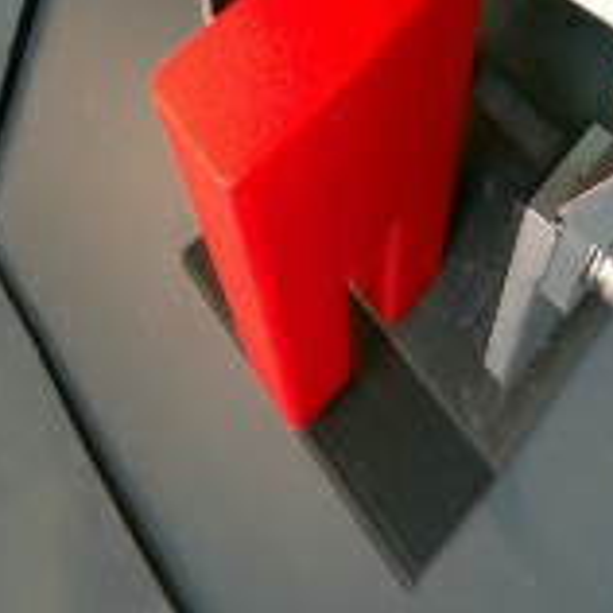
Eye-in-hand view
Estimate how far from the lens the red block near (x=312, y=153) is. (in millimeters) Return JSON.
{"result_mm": 107}
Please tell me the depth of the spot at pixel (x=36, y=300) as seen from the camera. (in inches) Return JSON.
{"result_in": 13.5}
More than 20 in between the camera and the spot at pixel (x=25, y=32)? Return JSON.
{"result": false}
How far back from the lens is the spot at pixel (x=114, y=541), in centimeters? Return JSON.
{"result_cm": 29.4}
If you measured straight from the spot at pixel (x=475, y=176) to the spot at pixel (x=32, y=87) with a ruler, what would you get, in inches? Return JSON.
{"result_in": 9.9}
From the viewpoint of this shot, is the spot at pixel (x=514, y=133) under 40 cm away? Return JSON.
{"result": true}
